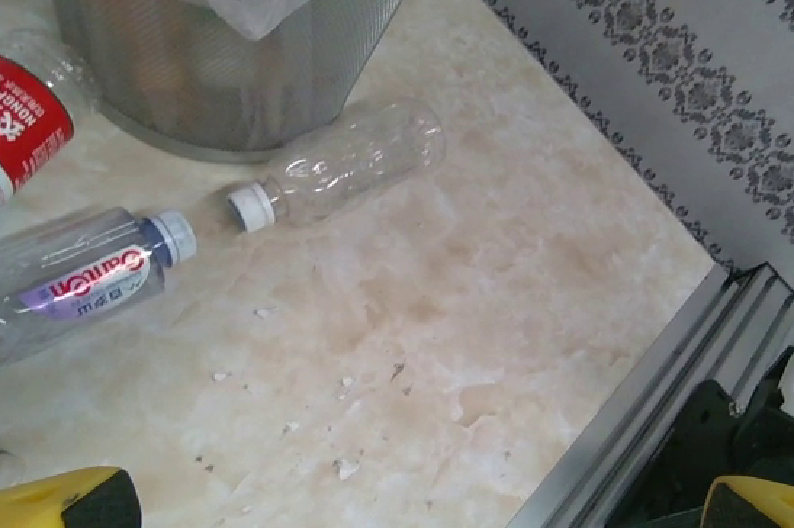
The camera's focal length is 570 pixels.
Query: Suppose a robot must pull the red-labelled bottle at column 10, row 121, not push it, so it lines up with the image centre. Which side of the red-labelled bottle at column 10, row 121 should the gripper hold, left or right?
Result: right
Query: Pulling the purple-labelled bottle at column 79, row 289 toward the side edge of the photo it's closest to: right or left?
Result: left
